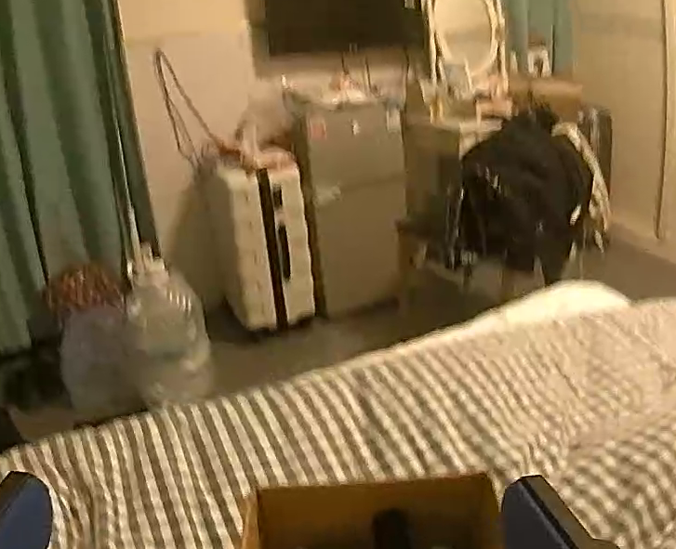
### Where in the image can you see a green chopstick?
Not in the image

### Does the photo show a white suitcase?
Yes

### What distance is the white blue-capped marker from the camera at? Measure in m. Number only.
Not in the image

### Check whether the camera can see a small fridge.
Yes

